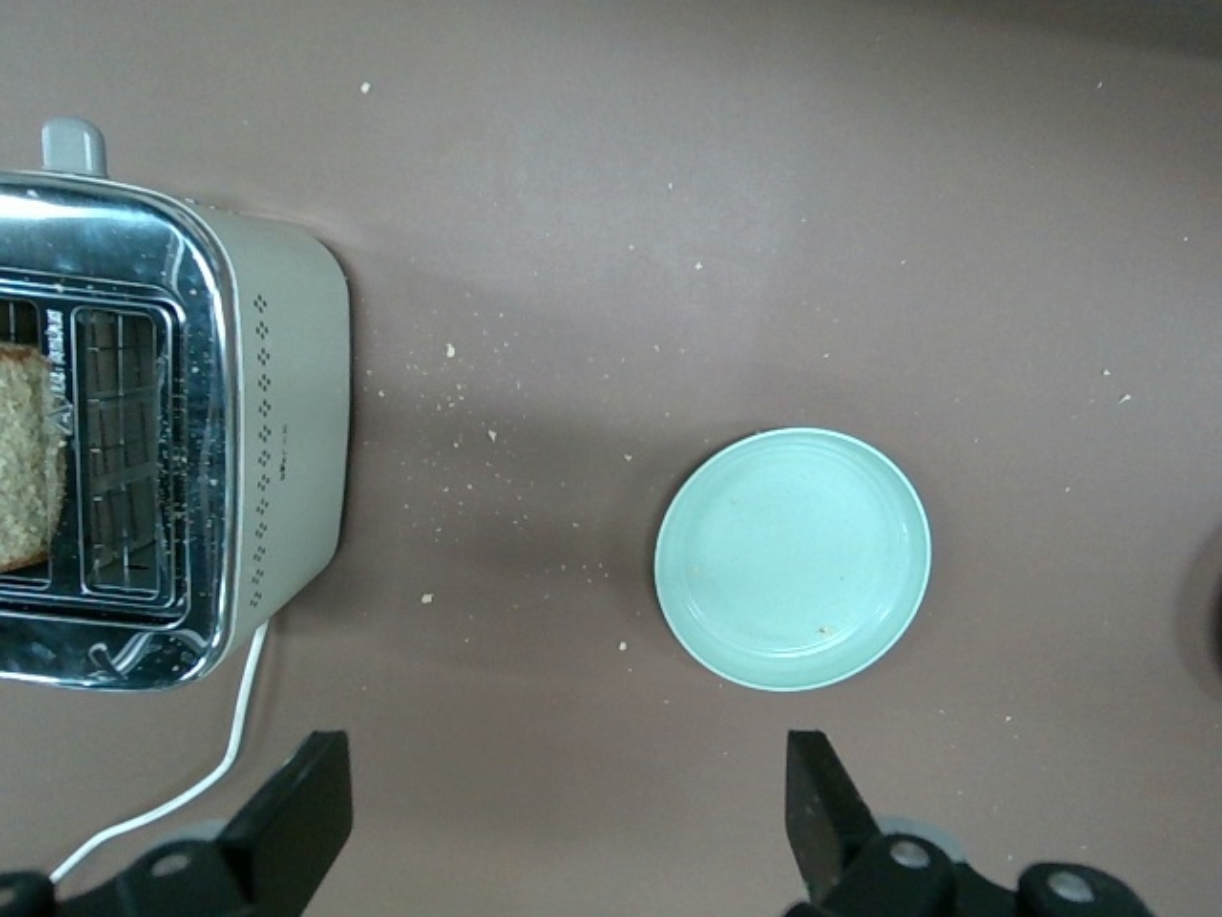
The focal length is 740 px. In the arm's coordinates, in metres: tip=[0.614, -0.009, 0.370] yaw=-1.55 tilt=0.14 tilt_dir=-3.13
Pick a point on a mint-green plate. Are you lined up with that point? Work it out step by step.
Mint-green plate: pixel (791, 562)
Spot straight below the gripper: (602, 433)
Gap right in the picture ≈ 0.137 m
Gap up in the picture ≈ -0.099 m
Picture right, in the arm's axes = (cos(yaw), sin(yaw)) = (cos(-1.55), sin(-1.55)) = (0.021, -1.000)
Picture up, in the arm's axes = (-sin(yaw), cos(yaw)) = (1.000, 0.021)
Move = gap right · picture right + gap up · picture up = 0.137 · (0.021, -1.000) + (-0.099) · (1.000, 0.021) = (-0.096, -0.139) m
Goal = tip + move = (0.614, -0.009) + (-0.096, -0.139) = (0.518, -0.148) m
Length of the move = √((-0.096)² + (-0.139)²) = 0.169 m
Lined up (within 0.02 m)? 0.169 ≥ 0.02, so no
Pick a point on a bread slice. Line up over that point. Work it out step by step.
Bread slice: pixel (31, 444)
Spot straight below the gripper: (602, 433)
Gap right in the picture ≈ -0.264 m
Gap up in the picture ≈ 0.036 m
Picture right, in the arm's axes = (cos(yaw), sin(yaw)) = (cos(-1.55), sin(-1.55)) = (0.021, -1.000)
Picture up, in the arm's axes = (-sin(yaw), cos(yaw)) = (1.000, 0.021)
Move = gap right · picture right + gap up · picture up = -0.264 · (0.021, -1.000) + 0.036 · (1.000, 0.021) = (0.030, 0.265) m
Goal = tip + move = (0.614, -0.009) + (0.030, 0.265) = (0.644, 0.256) m
Length of the move = √(0.030² + 0.265²) = 0.267 m
Lined up to begin with (within 0.02 m)? 0.267 ≥ 0.02, so no
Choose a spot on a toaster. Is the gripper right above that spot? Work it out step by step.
Toaster: pixel (180, 323)
Spot straight below the gripper: (602, 433)
Gap right in the picture ≈ -0.184 m
Gap up in the picture ≈ 0.090 m
Picture right, in the arm's axes = (cos(yaw), sin(yaw)) = (cos(-1.55), sin(-1.55)) = (0.021, -1.000)
Picture up, in the arm's axes = (-sin(yaw), cos(yaw)) = (1.000, 0.021)
Move = gap right · picture right + gap up · picture up = -0.184 · (0.021, -1.000) + 0.090 · (1.000, 0.021) = (0.086, 0.186) m
Goal = tip + move = (0.614, -0.009) + (0.086, 0.186) = (0.700, 0.177) m
Length of the move = √(0.086² + 0.186²) = 0.205 m
Lined up (within 0.02 m)? 0.205 ≥ 0.02, so no
